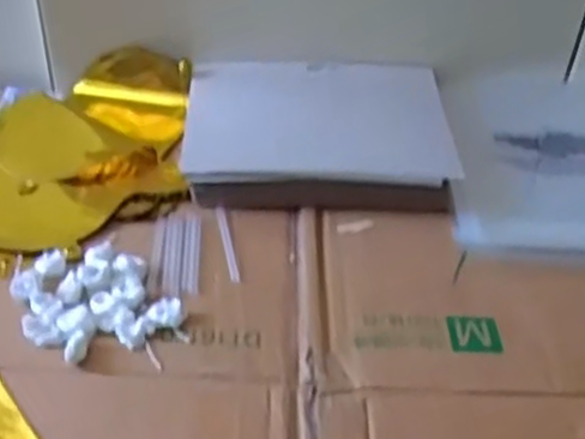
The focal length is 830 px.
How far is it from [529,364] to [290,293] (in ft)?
0.543

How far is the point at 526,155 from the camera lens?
2.335ft

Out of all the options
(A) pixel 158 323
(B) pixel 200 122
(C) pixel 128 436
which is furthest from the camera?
(B) pixel 200 122

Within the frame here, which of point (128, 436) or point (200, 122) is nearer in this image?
point (128, 436)

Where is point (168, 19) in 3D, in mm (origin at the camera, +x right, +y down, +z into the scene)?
(-114, -179, 787)

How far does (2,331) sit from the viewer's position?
524mm

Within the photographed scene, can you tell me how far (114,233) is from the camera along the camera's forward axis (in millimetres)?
607

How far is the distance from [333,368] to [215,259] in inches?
5.12

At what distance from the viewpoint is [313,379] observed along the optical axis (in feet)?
1.675

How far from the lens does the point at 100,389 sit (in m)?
0.493

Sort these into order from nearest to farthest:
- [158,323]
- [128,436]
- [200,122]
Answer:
[128,436], [158,323], [200,122]

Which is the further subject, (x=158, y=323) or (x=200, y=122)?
(x=200, y=122)

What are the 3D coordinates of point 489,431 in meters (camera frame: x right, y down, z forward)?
(0.118, 0.128, 0.490)

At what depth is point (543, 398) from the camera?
515mm

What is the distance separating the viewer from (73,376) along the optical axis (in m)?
0.500

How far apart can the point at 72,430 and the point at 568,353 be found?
0.323 meters

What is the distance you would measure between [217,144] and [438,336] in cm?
23.5

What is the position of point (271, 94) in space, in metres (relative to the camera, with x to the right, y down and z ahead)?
(-0.018, -0.103, 0.724)

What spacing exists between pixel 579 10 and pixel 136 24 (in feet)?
1.294

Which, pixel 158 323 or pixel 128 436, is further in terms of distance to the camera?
pixel 158 323

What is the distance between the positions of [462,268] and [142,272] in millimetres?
229

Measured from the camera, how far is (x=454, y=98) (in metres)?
0.744

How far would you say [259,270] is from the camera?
59.2 centimetres
